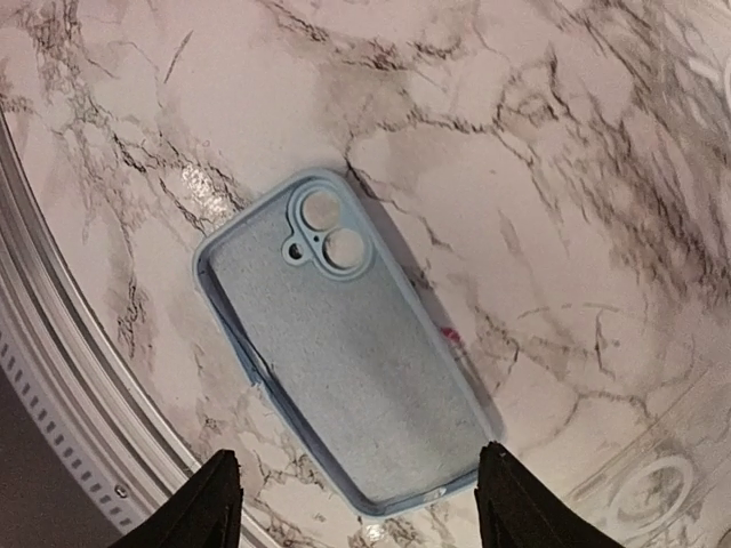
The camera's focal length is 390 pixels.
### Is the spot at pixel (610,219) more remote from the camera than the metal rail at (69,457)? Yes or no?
No.

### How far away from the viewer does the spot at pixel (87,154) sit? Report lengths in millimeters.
About 168 mm from the camera.

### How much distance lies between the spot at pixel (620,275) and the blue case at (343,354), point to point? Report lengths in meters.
Estimated: 0.124 m.

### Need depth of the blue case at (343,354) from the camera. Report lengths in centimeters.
The camera is 16.3 cm from the blue case at (343,354).

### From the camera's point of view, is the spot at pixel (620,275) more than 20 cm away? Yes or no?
No.

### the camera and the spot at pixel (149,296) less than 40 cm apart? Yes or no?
Yes.

